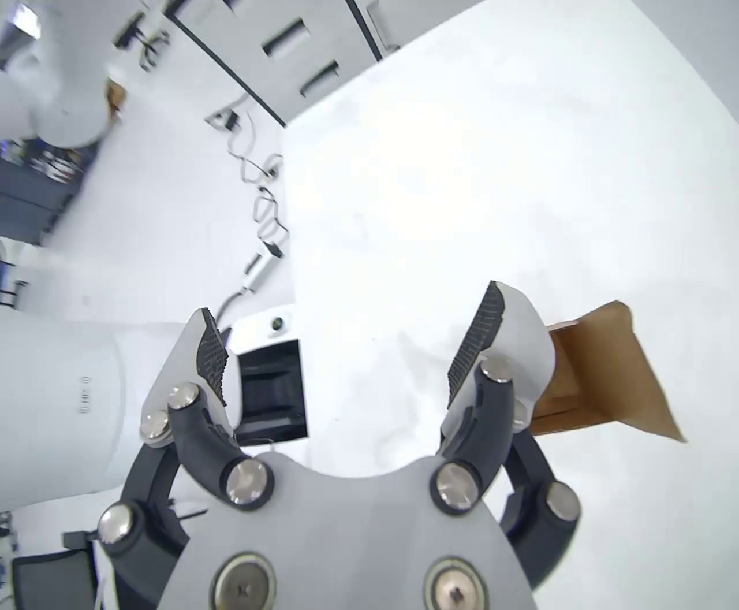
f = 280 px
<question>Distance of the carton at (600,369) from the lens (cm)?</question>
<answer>~19.2 cm.</answer>
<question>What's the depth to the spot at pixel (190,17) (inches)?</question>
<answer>~23.3 in.</answer>
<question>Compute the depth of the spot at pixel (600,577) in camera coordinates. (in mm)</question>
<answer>~227 mm.</answer>
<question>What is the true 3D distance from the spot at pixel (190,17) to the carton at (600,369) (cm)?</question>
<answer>~98.9 cm.</answer>
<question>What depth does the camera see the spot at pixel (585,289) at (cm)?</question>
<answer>~28.4 cm.</answer>
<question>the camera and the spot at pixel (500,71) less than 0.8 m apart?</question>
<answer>Yes.</answer>
